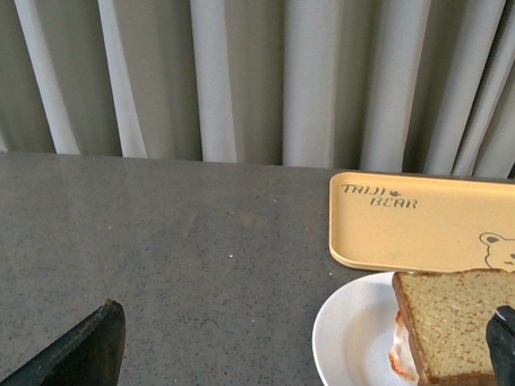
What's the offset between my fingertips and the plate located at column 353, row 357, per axis of my own frame? (in millimetres) Use signs: + is right and down and forward. 70, 225, 200
